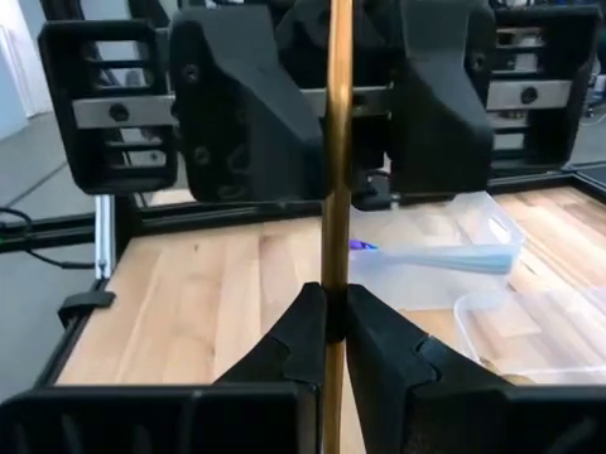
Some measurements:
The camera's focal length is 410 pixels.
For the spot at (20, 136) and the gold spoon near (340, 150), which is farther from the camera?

the spot at (20, 136)

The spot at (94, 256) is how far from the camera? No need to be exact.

23 inches

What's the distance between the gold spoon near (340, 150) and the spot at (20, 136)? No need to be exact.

209 inches

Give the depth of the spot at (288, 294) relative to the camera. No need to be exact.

19 inches

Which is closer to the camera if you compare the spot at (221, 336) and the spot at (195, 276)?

the spot at (221, 336)

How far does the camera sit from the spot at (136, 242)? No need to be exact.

25 inches

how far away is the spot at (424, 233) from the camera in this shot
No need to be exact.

23 inches

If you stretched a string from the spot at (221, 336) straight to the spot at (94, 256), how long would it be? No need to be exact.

11 inches

